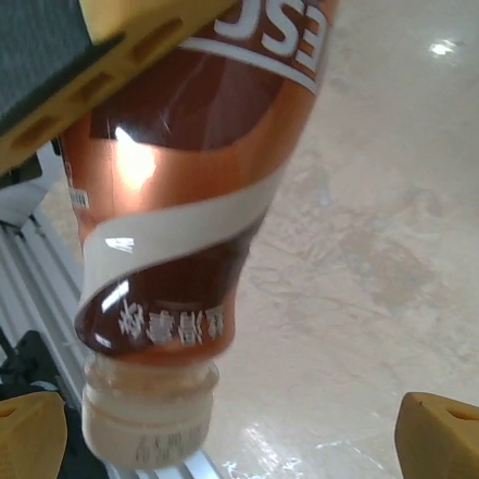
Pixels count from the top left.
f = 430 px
I need to center on the brown bottle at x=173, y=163. Shift left or right? Reply in plain English. Left, no doubt.
I need to center on the white cap. Shift left or right? Reply in plain English. Left, no doubt.
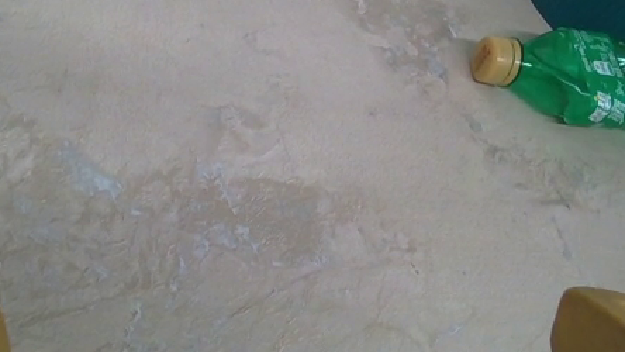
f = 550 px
I need to center on the green bottle. Shift left or right? Reply in plain English. Right, no doubt.
